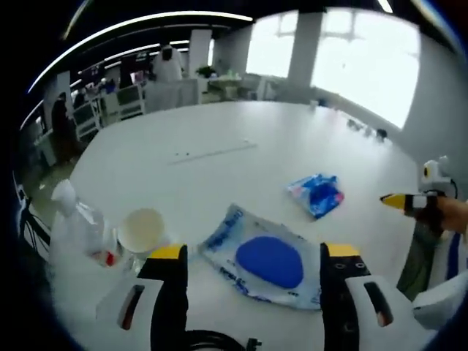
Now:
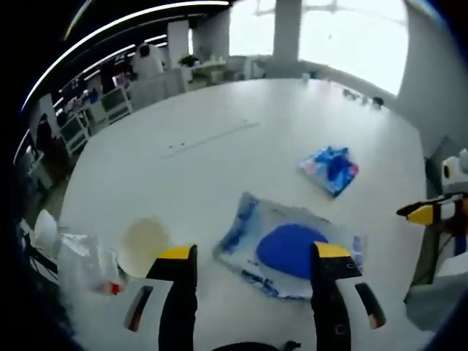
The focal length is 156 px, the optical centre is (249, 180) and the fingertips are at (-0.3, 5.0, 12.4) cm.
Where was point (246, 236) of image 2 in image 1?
[228, 240]
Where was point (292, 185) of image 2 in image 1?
[277, 204]
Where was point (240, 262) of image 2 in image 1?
[221, 260]
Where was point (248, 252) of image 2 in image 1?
[228, 253]
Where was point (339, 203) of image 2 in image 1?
[318, 225]
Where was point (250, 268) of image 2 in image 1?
[228, 266]
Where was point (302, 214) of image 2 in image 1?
[281, 230]
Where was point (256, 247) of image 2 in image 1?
[236, 251]
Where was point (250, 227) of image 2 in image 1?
[233, 233]
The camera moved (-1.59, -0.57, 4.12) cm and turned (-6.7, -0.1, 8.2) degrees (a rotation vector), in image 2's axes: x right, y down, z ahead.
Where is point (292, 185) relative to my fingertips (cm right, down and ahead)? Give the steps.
Match in image 1: (277, 204)
Lens distortion: small
Corrected for the turn = (277, 204) rotated by (6.7, 0.1, -8.2) degrees = (279, 181)
Parallax in x = 279 - 292 = -13 px
Pixels from centre = 279 - 249 = 30 px
Depth = (focal length * move right - pixels from centre * move ahead) / parallax = (156 * (-1.59) - 30 * 4.12) / (-13) = (-248.04 - 123.6) / (-13) = -371.64 / (-13) = 28.6 cm
Right of the camera: about 8.1 cm
Down from the camera: about 1.0 cm
From the fingertips = (right, down, depth) - fingertips = (8.1, 1.0, 28.6) - (-0.3, 5.0, 12.4) = (8.4, -4.0, 16.2) cm
Between the fingers? no
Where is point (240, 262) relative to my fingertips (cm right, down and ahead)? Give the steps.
Match in image 1: (221, 260)
Lens distortion: too large to triangulate
Depth: about 18.1 cm
Right of the camera: about -1.1 cm
Down from the camera: about 10.6 cm
From the fingertips = (right, down, depth) - fingertips = (-1.1, 10.6, 18.1) - (-0.3, 5.0, 12.4) = (-0.8, 5.6, 5.7) cm
Between the fingers? no
